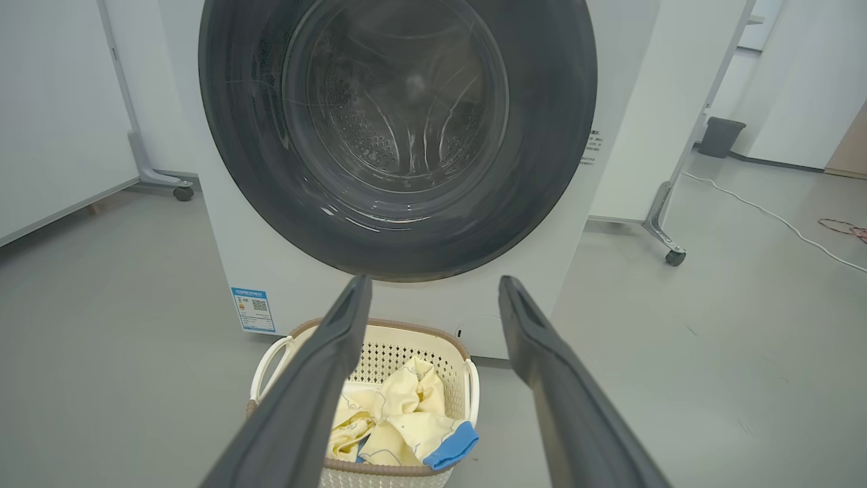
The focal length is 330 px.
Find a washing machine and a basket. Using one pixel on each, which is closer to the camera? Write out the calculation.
Washing machine: pixel (404, 120), depth ≈ 48.2 cm
Basket: pixel (398, 341), depth ≈ 57.0 cm
Comparison: 48.2 < 57.0
Closer: washing machine
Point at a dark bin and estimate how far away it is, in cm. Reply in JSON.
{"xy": [723, 129], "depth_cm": 275.8}
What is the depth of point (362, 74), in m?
0.45
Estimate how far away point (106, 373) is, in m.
0.58
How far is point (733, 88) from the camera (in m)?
2.58
